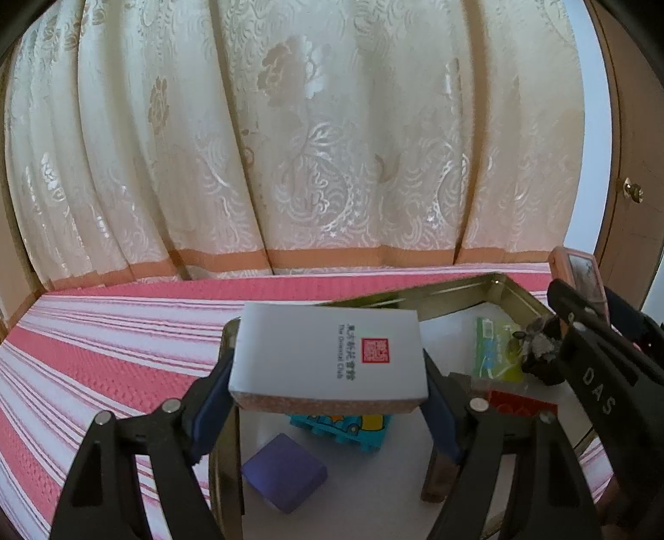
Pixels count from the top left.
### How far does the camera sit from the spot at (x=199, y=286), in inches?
Around 13.4 in.

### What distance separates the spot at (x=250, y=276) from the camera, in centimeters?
Around 35.6 cm.

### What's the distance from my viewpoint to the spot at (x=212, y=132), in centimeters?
Around 24.7 cm.

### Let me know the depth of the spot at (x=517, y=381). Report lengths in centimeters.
Around 14.6 cm.

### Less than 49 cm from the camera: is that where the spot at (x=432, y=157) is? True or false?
True.

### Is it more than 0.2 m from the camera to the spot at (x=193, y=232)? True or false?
True.

